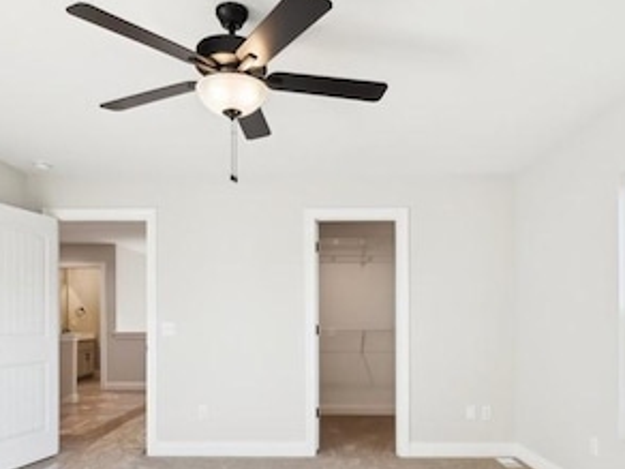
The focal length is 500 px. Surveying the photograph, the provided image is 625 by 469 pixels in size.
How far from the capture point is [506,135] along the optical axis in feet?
11.8

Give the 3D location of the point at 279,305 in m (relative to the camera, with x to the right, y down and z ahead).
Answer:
(-0.30, 0.66, 4.38)

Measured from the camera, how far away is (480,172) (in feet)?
14.5

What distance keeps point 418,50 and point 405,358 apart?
8.60 feet

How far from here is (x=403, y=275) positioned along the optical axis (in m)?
4.38

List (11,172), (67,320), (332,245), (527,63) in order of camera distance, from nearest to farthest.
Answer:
(527,63) → (11,172) → (332,245) → (67,320)

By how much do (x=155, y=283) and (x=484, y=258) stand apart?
2894mm

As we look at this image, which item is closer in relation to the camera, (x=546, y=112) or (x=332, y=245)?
(x=546, y=112)

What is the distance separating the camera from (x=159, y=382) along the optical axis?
425 cm

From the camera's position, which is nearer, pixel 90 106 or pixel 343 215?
pixel 90 106

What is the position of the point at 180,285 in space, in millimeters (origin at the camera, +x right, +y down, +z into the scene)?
(-1169, 498, 4408)

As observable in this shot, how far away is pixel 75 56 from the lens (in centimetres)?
254

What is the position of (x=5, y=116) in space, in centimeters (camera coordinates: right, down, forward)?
(-190, -68, 324)

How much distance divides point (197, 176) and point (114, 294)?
480 cm

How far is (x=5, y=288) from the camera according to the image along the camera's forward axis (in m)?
3.79

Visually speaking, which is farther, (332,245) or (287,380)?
(332,245)

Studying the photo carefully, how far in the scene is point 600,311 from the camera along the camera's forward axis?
10.2ft

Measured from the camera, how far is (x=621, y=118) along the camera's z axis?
9.95ft

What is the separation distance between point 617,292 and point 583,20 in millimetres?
1539

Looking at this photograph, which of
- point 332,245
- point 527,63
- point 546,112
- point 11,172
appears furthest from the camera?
point 332,245

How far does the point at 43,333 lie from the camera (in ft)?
13.3

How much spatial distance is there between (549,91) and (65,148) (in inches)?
128

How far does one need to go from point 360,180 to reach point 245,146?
3.93ft
